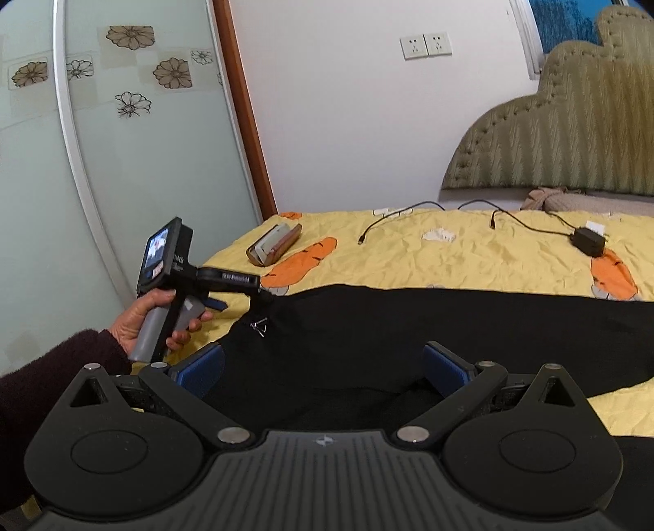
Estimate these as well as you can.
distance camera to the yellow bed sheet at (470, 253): 49.4 centimeters
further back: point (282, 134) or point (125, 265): Point (282, 134)
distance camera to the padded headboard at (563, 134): 72.0 centimeters
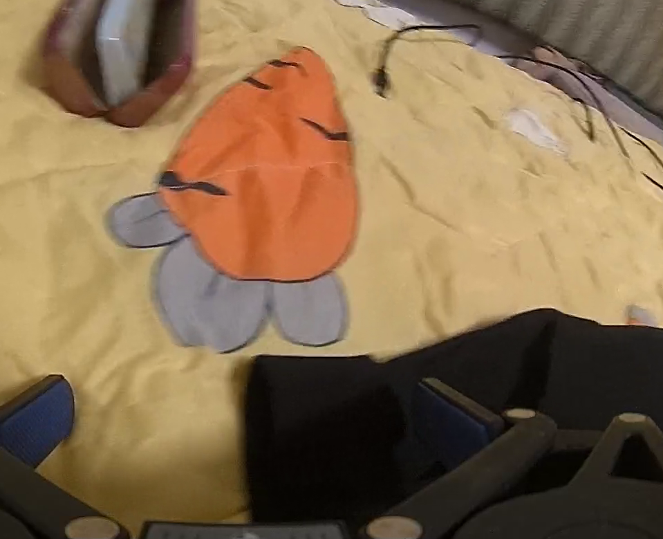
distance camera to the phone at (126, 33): 19.9 centimeters
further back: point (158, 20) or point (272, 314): Point (158, 20)
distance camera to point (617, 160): 49.0 centimeters
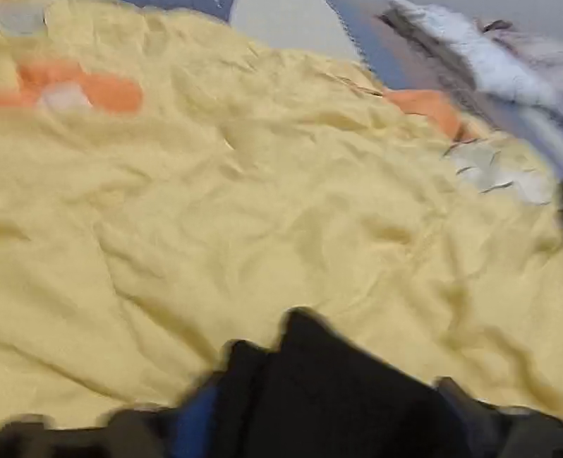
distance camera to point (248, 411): 13.0 centimeters
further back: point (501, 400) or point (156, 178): Point (156, 178)
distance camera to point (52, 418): 11.3 centimeters
